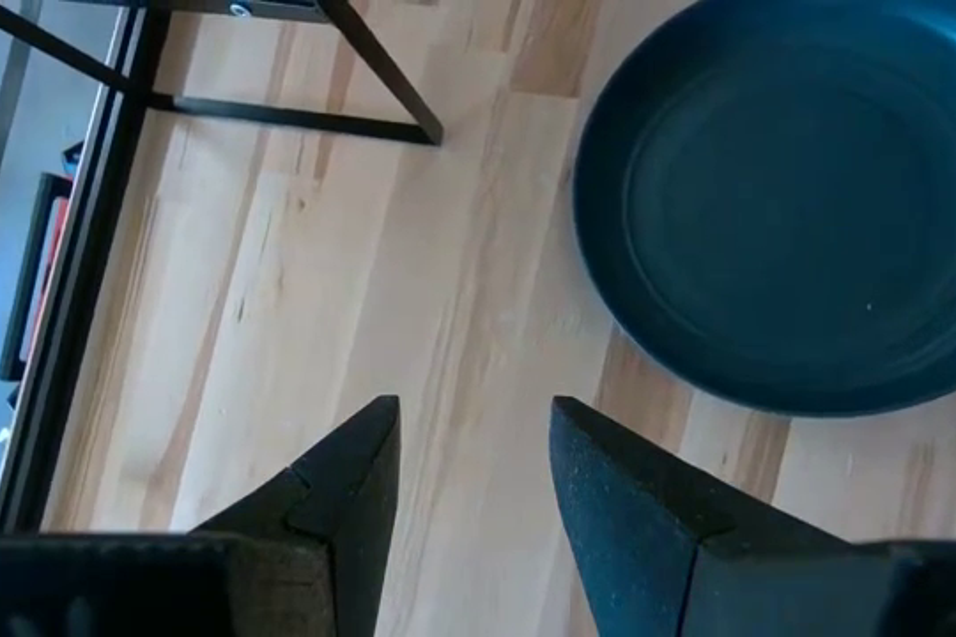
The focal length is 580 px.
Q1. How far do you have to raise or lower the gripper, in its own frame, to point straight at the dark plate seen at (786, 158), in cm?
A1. The gripper should go 3.7 centimeters up.

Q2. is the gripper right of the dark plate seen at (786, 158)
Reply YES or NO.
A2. NO

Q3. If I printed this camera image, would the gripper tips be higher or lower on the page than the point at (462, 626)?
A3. In the camera image, the gripper tips appear higher than the point at (462, 626).

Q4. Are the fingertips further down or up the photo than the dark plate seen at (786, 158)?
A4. In the photo, the fingertips appear further down.

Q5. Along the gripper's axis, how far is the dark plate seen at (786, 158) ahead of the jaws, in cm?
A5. Something like 18.4 centimeters.

